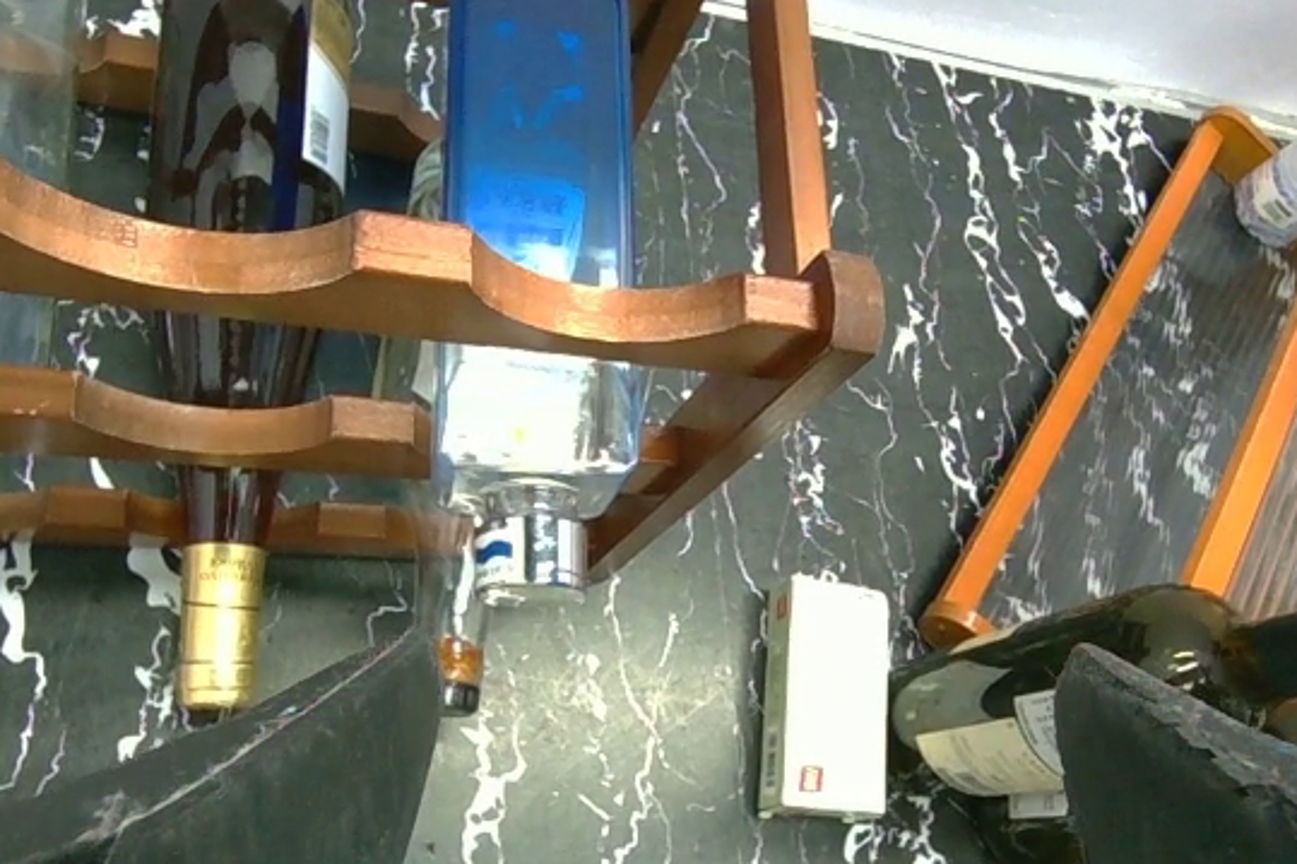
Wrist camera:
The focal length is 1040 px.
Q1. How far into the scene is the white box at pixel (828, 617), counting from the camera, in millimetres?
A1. 514 mm.

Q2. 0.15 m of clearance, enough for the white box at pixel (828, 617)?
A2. yes

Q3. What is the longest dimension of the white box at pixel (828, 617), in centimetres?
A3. Around 11.2 cm long.

